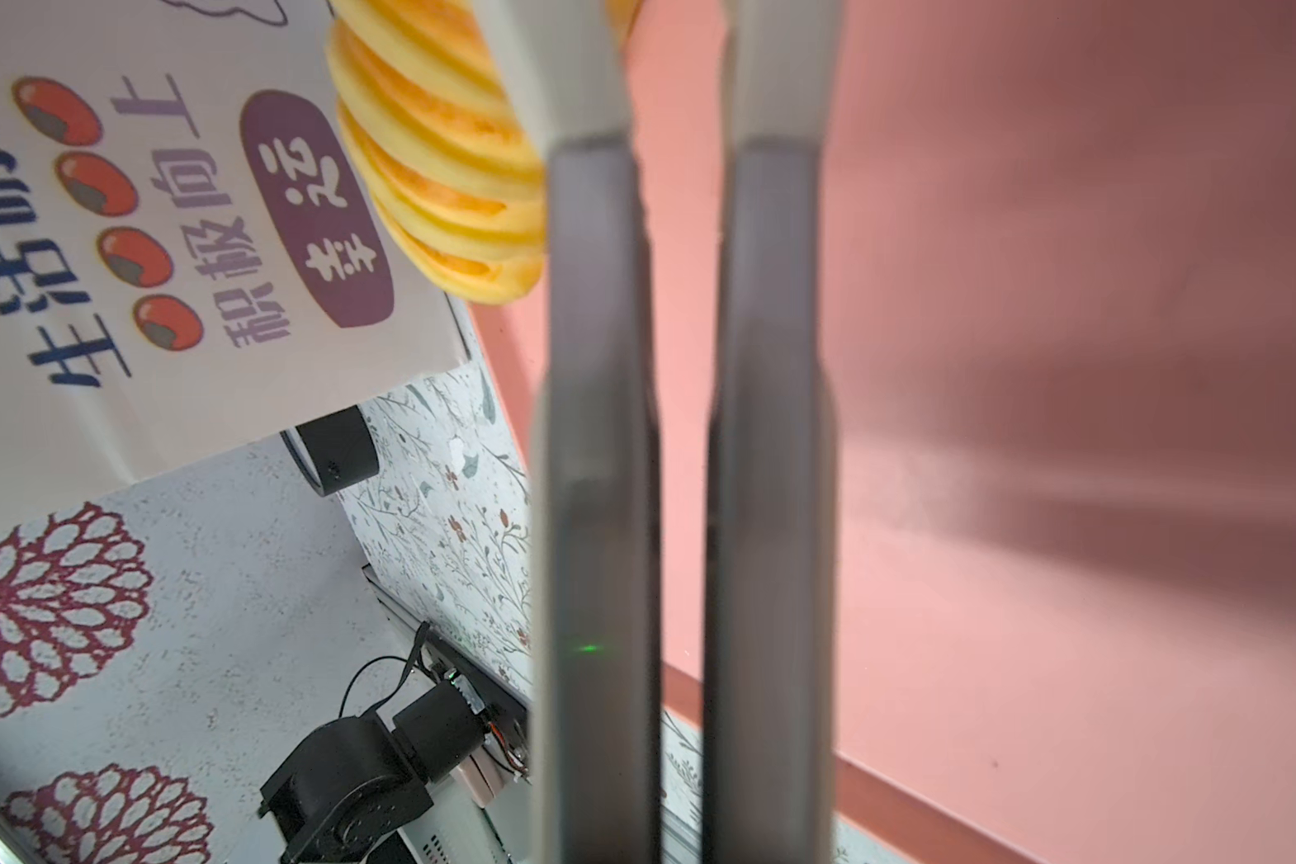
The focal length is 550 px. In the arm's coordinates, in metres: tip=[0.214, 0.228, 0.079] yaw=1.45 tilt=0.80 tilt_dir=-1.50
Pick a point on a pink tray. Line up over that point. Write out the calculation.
Pink tray: at (1094, 343)
Where the gripper would land: (863, 594)
Gap right in the picture ~ 0.023 m
Gap up in the picture ~ 0.065 m
Picture right, in the arm's axes = (cos(yaw), sin(yaw)) = (cos(1.45), sin(1.45)) = (0.121, 0.993)
Picture up, in the arm's axes = (-sin(yaw), cos(yaw)) = (-0.993, 0.121)
Move = gap right * picture right + gap up * picture up = 0.023 * (0.121, 0.993) + 0.065 * (-0.993, 0.121) = (-0.062, 0.031) m
Target = tip + move = (0.214, 0.228) + (-0.062, 0.031) = (0.152, 0.259) m
Length of the move = sqrt((-0.062)**2 + 0.031**2) = 0.069 m
Lined up to begin with (within 0.02 m)? 0.069 >= 0.02, so no
